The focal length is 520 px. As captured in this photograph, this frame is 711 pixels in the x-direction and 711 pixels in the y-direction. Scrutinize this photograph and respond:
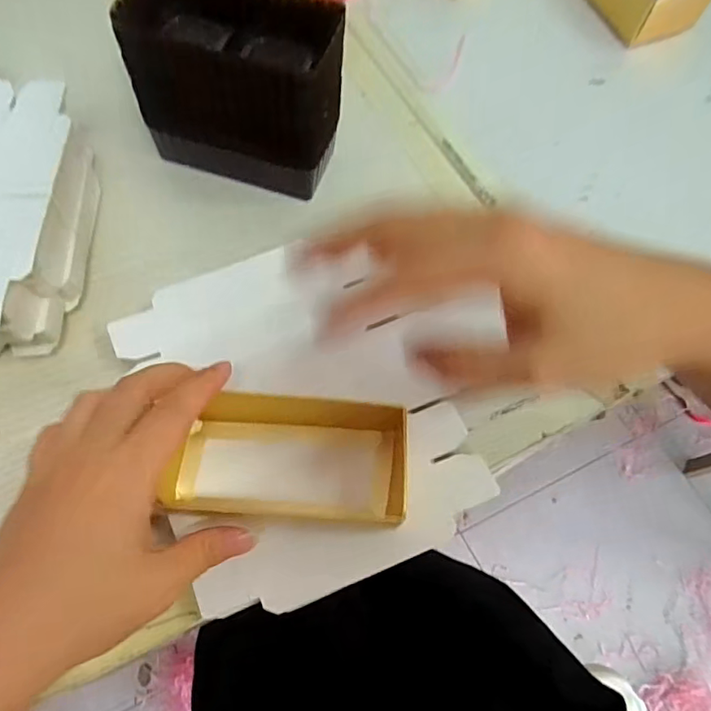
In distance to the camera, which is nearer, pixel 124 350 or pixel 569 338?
pixel 569 338

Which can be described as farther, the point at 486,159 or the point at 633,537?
the point at 633,537

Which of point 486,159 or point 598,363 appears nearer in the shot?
point 598,363

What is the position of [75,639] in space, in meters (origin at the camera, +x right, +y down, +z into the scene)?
(-0.097, 0.099, 0.156)

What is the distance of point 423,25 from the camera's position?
0.445 m

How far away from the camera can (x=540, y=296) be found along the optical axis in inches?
7.26

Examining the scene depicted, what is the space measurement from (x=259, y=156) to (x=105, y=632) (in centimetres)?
27.7

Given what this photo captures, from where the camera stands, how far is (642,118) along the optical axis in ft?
1.372

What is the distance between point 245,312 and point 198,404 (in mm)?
102

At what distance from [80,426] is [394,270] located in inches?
5.53

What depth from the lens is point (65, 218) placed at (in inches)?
11.70

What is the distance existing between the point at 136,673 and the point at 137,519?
0.855 meters

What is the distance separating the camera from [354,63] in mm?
418

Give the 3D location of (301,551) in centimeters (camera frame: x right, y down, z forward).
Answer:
(-2.8, 10.0, 24.4)

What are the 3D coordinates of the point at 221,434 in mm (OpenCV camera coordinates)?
(-73, 45, 268)

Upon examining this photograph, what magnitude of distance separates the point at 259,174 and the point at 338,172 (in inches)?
2.30

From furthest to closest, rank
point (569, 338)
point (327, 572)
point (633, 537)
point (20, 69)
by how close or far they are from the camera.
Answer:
point (633, 537) > point (20, 69) > point (327, 572) > point (569, 338)

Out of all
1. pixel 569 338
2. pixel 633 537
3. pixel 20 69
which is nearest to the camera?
pixel 569 338

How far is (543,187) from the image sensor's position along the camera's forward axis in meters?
0.375

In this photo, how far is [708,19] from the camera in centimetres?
45.1

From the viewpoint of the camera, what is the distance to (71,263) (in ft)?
0.979

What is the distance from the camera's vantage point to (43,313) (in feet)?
0.918

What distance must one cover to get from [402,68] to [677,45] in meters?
0.198
